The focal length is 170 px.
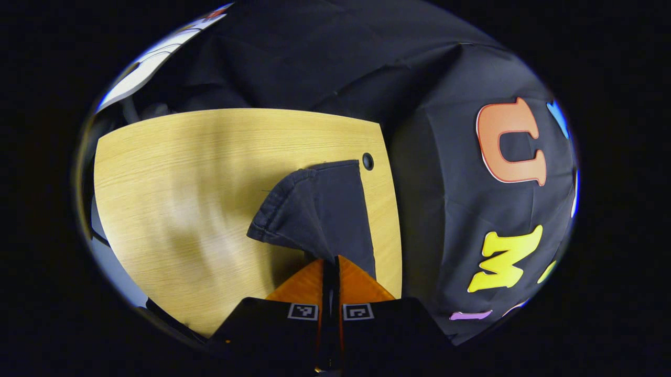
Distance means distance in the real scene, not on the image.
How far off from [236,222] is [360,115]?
57.5cm

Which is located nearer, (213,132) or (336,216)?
(213,132)

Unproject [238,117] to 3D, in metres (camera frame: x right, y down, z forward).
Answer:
(-0.150, -0.133, 0.205)

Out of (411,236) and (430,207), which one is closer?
(430,207)

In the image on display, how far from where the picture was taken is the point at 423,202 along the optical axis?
19.15 inches

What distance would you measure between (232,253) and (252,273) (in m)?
0.048

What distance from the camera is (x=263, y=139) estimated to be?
9.38 inches

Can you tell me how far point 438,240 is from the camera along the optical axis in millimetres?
466

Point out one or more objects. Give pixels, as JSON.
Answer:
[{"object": "light wood-grain table", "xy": [183, 173]}]

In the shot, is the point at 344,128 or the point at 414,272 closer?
the point at 344,128

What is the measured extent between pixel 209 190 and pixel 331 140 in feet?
0.863

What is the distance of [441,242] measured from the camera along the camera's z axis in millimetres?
460

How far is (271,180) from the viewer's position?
24.6 centimetres

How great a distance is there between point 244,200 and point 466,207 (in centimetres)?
55.5

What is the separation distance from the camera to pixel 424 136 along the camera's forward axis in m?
0.428

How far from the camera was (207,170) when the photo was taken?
0.176m

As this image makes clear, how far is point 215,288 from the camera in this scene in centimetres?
15.7

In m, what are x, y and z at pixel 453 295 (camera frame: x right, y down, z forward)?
(0.500, 0.493, 0.435)
